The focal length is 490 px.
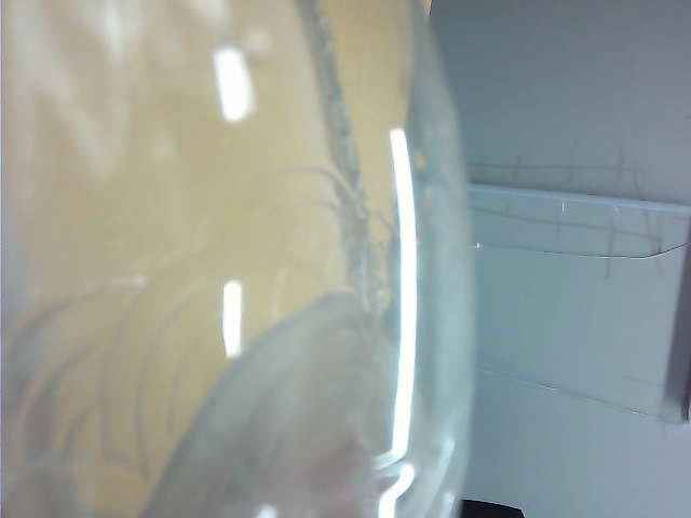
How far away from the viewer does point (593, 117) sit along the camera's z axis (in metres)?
1.604

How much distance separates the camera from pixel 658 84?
1524mm

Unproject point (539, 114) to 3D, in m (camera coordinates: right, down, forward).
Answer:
(0.635, -0.483, 1.670)

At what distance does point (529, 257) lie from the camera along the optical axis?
1.665m

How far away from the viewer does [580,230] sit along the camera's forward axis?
1613 millimetres

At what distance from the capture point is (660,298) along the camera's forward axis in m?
1.519

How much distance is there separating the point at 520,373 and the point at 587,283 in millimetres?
370

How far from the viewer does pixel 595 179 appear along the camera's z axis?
62.96 inches

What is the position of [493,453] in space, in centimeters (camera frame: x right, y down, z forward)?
(48.1, 66.5, 166.9)

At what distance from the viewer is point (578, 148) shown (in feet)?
5.315

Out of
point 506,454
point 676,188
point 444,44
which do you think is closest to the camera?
point 676,188

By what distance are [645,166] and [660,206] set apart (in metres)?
0.133

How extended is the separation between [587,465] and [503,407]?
30.1cm

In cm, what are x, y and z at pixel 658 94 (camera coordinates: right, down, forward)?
(94.8, -50.5, 152.5)

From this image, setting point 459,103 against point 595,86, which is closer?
point 595,86

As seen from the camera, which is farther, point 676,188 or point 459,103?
point 459,103

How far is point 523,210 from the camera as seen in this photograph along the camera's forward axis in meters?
1.679

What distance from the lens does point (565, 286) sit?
1.621 meters

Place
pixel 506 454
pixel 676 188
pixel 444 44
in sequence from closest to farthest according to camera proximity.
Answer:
1. pixel 676 188
2. pixel 506 454
3. pixel 444 44

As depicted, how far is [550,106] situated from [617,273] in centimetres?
59.3

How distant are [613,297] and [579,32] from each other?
0.872 metres

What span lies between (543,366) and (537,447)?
26.7 centimetres

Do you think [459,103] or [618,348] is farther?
[459,103]
